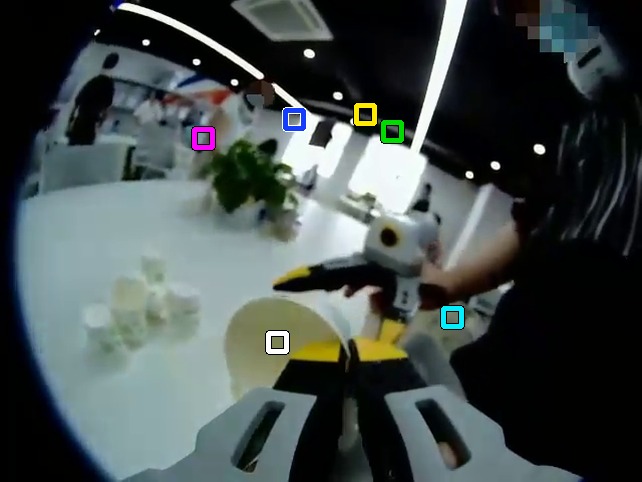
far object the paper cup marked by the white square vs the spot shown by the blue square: the spot shown by the blue square
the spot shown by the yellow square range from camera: 400 cm
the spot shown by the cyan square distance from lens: 269 cm
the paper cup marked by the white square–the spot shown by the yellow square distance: 489 cm
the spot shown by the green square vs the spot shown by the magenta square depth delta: 110 cm
